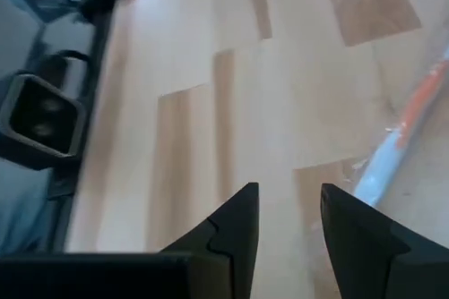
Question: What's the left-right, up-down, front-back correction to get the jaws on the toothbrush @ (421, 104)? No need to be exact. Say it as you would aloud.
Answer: Right: seven centimetres, up: two centimetres, forward: five centimetres

